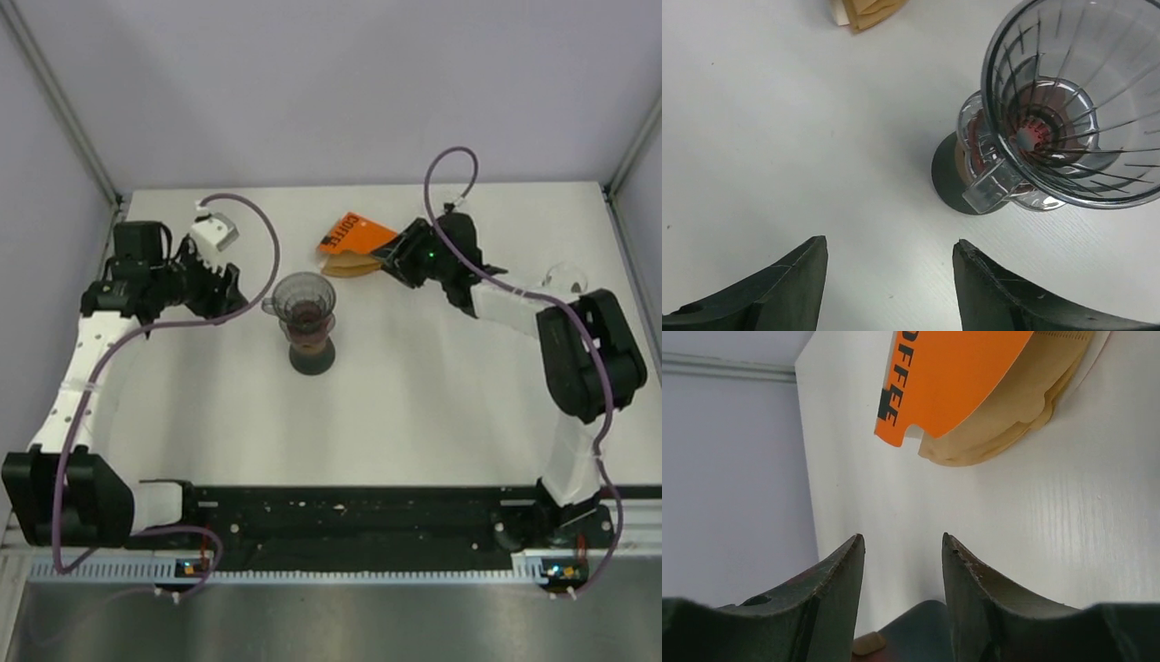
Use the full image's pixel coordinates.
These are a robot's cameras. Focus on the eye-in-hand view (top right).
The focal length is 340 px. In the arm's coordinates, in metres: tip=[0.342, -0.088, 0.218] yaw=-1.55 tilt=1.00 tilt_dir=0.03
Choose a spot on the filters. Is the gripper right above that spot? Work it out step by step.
Filters: pixel (868, 9)
Going straight down, the gripper lands at: (892, 248)
Gap right in the image ≈ -0.024 m
Gap up in the image ≈ 0.250 m
Image right, in the arm's axes = (cos(yaw), sin(yaw)) = (cos(-1.55), sin(-1.55)) = (0.021, -1.000)
Image up, in the arm's axes = (-sin(yaw), cos(yaw)) = (1.000, 0.021)
Move = gap right · image right + gap up · image up = -0.024 · (0.021, -1.000) + 0.250 · (1.000, 0.021) = (0.249, 0.029) m
New position = tip + move = (0.342, -0.088) + (0.249, 0.029) = (0.591, -0.059) m
Length of the move = √(0.249² + 0.029²) = 0.251 m
Lined up (within 0.02 m)? 0.251 ≥ 0.02, so no
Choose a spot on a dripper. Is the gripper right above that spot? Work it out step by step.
Dripper: pixel (1078, 100)
Going straight down, the gripper lands at: (892, 248)
Gap right in the image ≈ 0.112 m
Gap up in the image ≈ 0.087 m
Image right, in the arm's axes = (cos(yaw), sin(yaw)) = (cos(-1.55), sin(-1.55)) = (0.021, -1.000)
Image up, in the arm's axes = (-sin(yaw), cos(yaw)) = (1.000, 0.021)
Move = gap right · image right + gap up · image up = 0.112 · (0.021, -1.000) + 0.087 · (1.000, 0.021) = (0.089, -0.110) m
New position = tip + move = (0.342, -0.088) + (0.089, -0.110) = (0.431, -0.198) m
Length of the move = √(0.089² + (-0.110)²) = 0.141 m
Lined up (within 0.02 m)? 0.141 ≥ 0.02, so no
